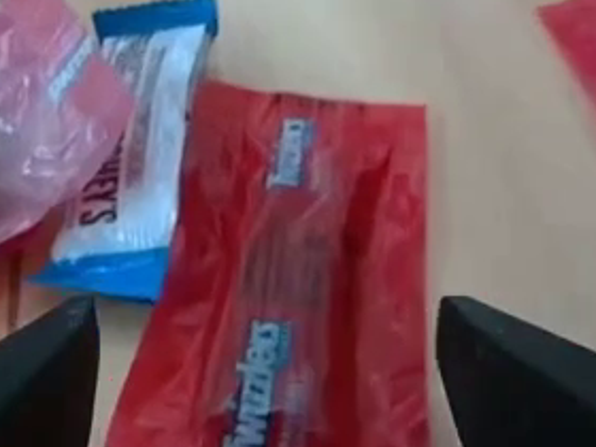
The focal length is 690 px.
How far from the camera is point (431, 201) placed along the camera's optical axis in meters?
0.154

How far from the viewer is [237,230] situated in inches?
5.51

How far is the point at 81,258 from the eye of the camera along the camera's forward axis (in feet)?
0.439

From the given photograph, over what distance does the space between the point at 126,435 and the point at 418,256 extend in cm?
6.7

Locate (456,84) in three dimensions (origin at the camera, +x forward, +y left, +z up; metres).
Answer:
(0.176, -0.038, 0.034)

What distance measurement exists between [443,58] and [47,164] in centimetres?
10.4

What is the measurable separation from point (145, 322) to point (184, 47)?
0.070 meters

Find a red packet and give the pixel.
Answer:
(271, 345)

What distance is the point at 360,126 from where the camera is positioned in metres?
0.163

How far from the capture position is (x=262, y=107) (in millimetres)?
164

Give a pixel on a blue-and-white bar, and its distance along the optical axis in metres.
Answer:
[124, 147], 0.143 metres

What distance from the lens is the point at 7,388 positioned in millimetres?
71

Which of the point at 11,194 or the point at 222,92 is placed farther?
the point at 222,92

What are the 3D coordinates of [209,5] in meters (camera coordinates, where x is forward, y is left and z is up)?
(0.179, 0.024, 0.057)

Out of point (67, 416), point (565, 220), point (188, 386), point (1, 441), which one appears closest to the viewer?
point (1, 441)

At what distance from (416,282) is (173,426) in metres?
0.055

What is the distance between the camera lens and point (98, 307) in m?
0.139

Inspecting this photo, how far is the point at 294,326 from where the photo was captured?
128 mm
